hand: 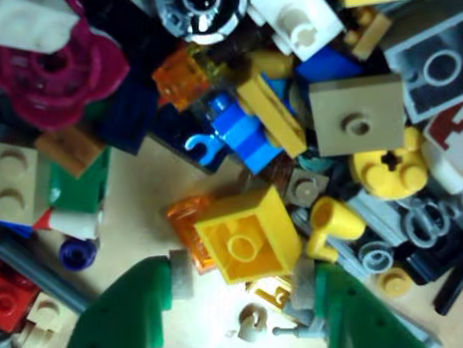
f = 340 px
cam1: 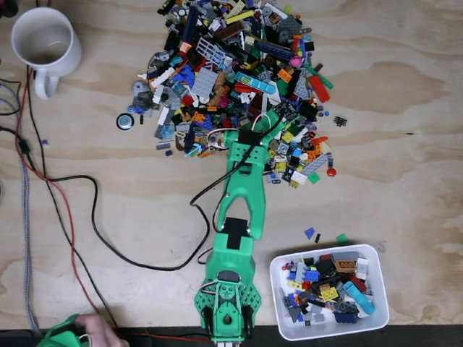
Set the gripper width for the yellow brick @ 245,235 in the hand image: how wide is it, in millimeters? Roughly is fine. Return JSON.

{"result_mm": 21}

